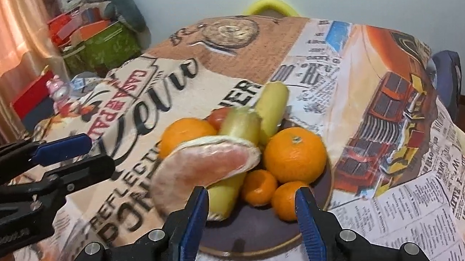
What's the distance from my viewpoint to the dark round plate?
=> 18.6 centimetres
I'd like to know the width of the peeled pomelo wedge.
=> 4.0 centimetres
